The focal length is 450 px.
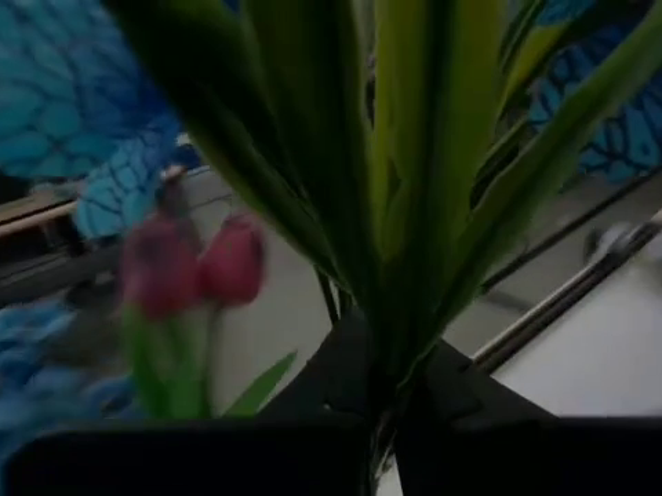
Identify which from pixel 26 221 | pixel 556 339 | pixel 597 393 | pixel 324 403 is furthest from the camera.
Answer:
pixel 26 221

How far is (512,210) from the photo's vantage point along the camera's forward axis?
0.255ft

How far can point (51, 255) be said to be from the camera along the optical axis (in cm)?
229.4

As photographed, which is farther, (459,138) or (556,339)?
(556,339)

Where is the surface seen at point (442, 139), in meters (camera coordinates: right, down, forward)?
(0.018, -0.017, 0.071)

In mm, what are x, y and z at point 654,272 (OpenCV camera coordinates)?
(475, 35, 633)

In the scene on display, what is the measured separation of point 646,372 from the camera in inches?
18.71

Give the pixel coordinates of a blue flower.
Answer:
(629, 110)

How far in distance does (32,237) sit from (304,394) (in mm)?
2580

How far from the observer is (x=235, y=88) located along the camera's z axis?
0.251 ft

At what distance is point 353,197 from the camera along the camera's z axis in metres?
0.075

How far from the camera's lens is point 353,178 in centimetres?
7.4

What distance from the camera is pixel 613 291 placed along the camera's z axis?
61.9 cm

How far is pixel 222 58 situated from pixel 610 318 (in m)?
0.637

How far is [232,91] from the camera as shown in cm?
7.7

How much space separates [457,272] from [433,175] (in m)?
0.018

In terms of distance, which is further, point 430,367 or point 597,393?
point 597,393
